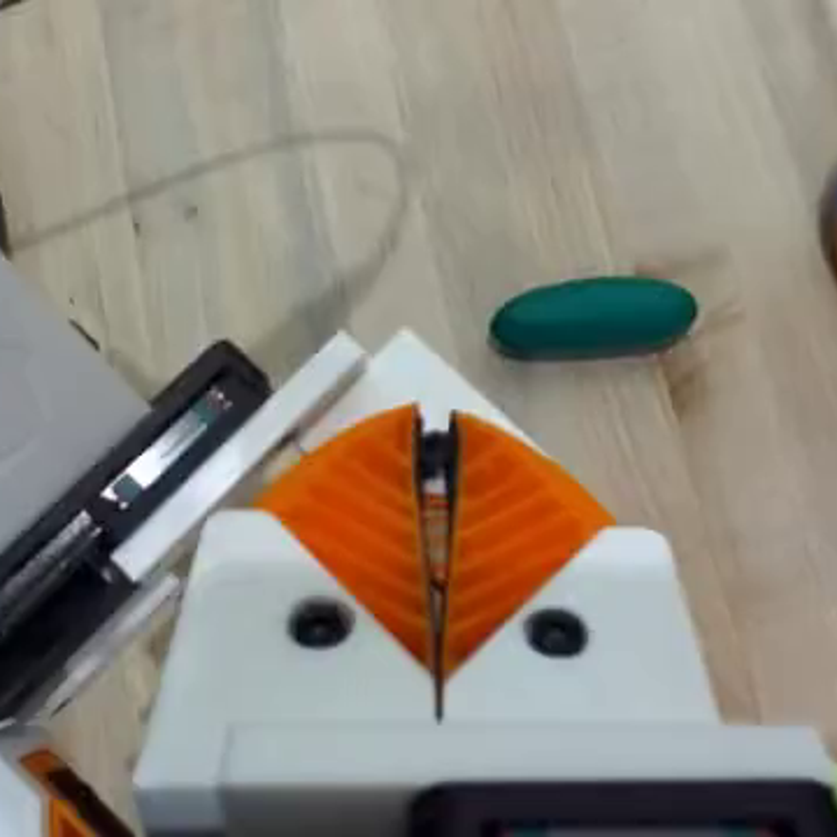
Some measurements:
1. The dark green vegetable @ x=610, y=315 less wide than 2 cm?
no
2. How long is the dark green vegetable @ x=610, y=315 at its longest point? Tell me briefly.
Approximately 9.2 cm.
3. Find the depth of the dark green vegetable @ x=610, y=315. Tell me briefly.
37.4 cm, roughly.
